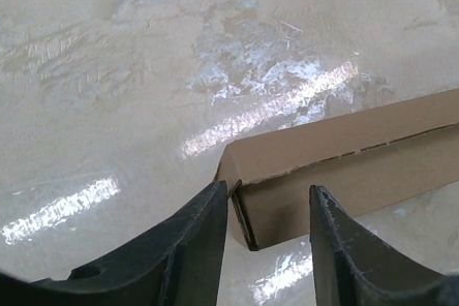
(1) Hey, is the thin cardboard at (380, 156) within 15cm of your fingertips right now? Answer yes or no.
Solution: Yes.
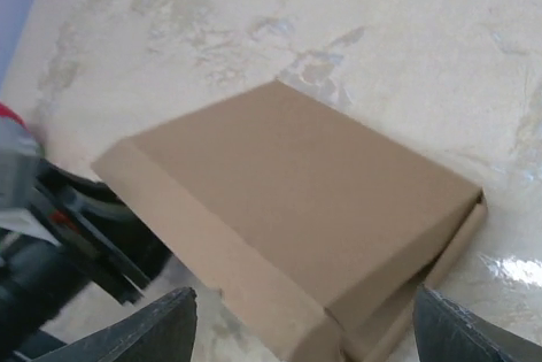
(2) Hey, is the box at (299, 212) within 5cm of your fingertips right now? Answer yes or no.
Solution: No.
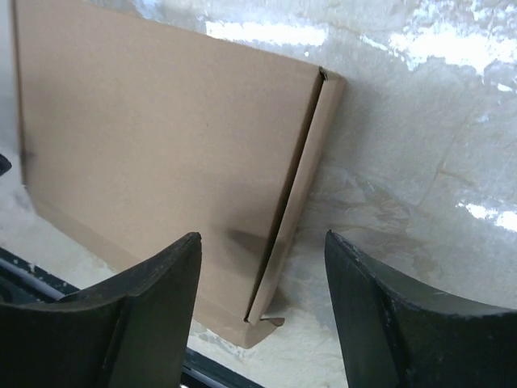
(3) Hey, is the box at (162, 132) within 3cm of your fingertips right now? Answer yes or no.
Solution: No.
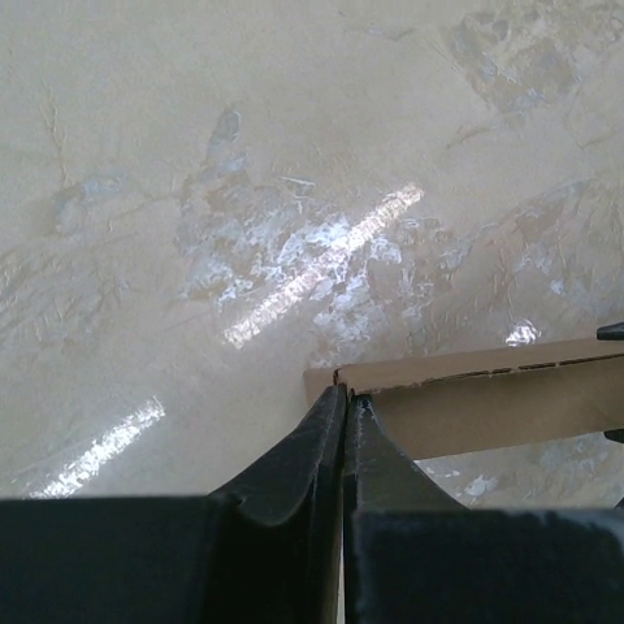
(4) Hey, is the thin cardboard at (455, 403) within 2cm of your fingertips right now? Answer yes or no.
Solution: No.
